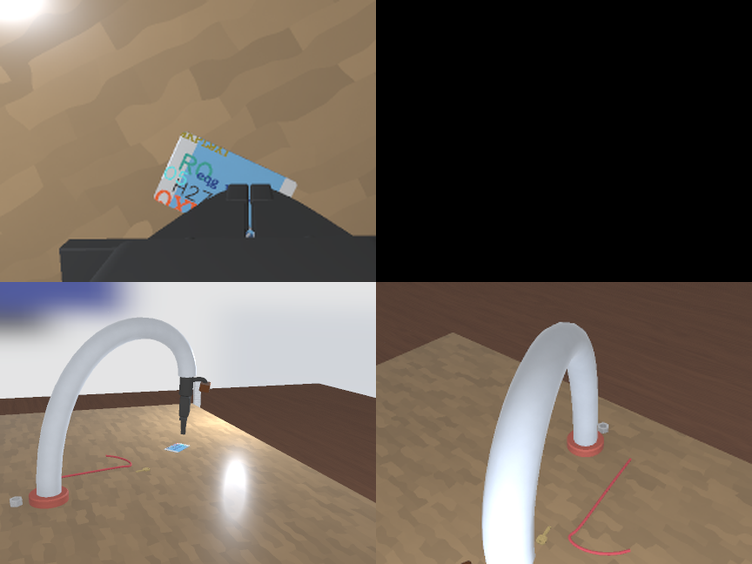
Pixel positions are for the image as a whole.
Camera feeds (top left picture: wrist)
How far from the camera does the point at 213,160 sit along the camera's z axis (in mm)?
209

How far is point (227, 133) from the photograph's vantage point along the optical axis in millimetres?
204

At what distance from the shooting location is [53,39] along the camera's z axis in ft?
0.702

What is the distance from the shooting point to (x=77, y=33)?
0.210 m

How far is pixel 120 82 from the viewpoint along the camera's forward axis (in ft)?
0.693

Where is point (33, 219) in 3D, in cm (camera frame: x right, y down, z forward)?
(-10.6, 5.4, 24.9)

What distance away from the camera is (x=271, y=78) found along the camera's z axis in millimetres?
189

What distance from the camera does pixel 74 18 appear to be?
208 millimetres

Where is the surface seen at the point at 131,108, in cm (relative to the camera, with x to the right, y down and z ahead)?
(-3.6, -2.3, 21.4)

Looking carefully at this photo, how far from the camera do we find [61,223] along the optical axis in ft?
0.803

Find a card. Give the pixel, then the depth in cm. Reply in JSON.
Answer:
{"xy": [211, 174], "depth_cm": 21.2}
